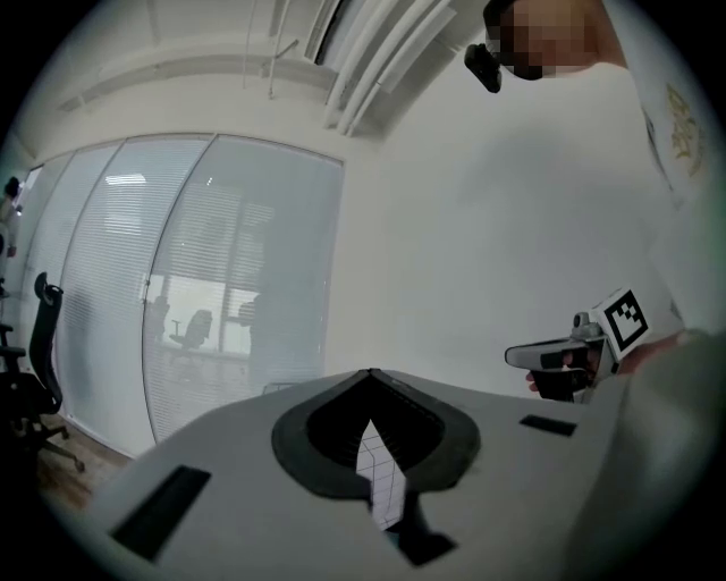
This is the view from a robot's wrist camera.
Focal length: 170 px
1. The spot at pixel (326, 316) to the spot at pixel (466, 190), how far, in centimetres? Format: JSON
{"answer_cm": 92.6}
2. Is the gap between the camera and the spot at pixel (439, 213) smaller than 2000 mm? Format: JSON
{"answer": true}
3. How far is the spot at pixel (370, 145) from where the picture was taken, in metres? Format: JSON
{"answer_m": 1.365}
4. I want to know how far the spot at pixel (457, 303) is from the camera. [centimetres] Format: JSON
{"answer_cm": 53.7}
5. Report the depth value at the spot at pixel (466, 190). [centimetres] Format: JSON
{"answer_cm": 55.0}
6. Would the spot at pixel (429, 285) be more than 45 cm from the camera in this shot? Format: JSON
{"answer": true}
